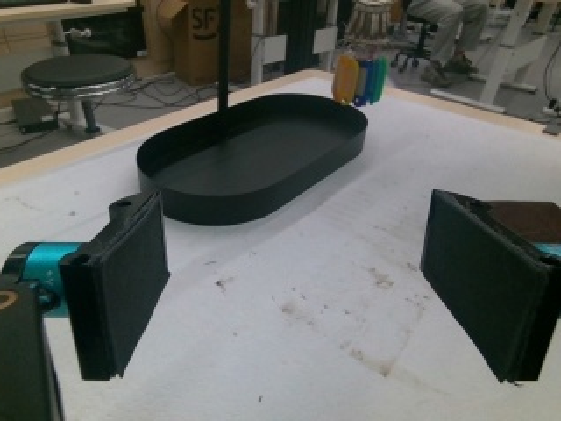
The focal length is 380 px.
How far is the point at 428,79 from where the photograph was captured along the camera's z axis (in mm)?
3114

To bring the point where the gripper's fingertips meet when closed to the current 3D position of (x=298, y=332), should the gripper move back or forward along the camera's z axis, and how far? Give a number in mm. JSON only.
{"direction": "forward", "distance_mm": 123}

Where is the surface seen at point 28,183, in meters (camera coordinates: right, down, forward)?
(-0.244, -0.026, 0.354)

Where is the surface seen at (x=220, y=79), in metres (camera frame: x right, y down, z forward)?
(-0.067, -0.144, 0.417)

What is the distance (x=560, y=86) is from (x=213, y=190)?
351.2 centimetres

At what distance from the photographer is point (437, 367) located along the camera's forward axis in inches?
8.83

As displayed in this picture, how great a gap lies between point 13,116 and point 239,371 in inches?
93.06

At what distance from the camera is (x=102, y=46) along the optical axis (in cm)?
252.3

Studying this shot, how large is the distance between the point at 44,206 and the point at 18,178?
0.096 metres

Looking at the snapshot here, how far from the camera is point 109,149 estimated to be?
16.52 inches

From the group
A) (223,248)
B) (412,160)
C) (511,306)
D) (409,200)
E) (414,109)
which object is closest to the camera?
(511,306)

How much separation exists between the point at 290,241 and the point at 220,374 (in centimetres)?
12.7

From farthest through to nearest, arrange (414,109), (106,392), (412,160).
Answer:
(414,109) > (412,160) > (106,392)

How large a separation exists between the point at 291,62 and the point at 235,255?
4.374ft

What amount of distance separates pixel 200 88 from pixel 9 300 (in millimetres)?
2690

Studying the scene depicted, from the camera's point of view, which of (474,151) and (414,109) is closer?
(474,151)

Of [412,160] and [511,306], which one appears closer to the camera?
[511,306]

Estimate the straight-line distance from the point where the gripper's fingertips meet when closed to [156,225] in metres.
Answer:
0.040

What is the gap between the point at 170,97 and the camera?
7.812ft

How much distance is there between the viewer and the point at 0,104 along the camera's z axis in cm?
203.1

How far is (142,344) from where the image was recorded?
0.724ft

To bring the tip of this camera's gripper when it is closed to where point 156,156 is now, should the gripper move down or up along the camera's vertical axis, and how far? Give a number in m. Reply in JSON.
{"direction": "up", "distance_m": 0.063}

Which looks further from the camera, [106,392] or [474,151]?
[474,151]

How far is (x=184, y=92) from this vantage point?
97.65 inches

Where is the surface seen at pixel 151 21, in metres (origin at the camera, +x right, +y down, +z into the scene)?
(-0.899, -1.313, 2.594)

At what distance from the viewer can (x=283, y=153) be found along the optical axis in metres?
0.437

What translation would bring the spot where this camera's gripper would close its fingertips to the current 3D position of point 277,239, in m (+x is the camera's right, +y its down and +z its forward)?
(-0.006, 0.016, 0.196)
